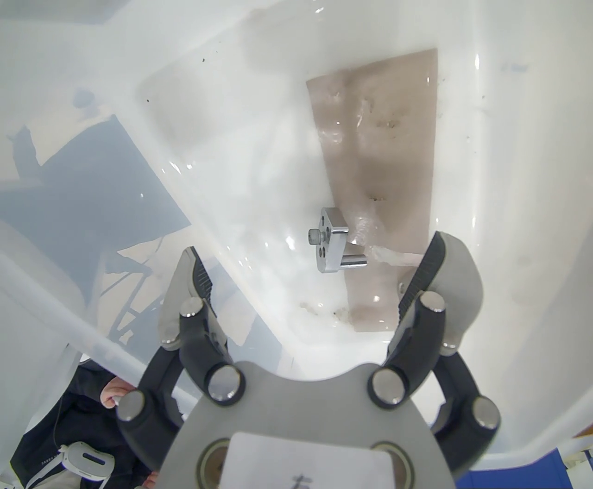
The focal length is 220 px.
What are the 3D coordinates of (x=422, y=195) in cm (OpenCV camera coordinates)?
(6.9, -2.1, 13.0)

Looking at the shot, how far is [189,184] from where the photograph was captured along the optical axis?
143 mm

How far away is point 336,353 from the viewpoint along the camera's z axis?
0.825 feet

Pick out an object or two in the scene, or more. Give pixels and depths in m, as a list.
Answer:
- translucent white bin [510,184]: 0.122 m

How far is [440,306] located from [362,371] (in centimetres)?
3.7

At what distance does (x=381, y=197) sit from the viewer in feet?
0.437

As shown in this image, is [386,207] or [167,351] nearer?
[167,351]

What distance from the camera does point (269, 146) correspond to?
122 mm

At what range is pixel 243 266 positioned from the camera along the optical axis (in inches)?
7.06

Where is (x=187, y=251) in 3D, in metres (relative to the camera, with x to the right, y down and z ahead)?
(-0.059, 0.010, 0.110)

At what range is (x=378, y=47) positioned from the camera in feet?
0.301

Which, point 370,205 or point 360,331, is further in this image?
point 360,331

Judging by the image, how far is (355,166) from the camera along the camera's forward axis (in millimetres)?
123

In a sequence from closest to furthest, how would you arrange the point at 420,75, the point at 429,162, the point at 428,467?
the point at 428,467 < the point at 420,75 < the point at 429,162

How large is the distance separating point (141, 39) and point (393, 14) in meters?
0.113

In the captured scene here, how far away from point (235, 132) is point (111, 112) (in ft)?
0.230

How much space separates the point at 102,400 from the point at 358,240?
930 millimetres

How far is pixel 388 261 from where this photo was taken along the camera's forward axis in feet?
0.533
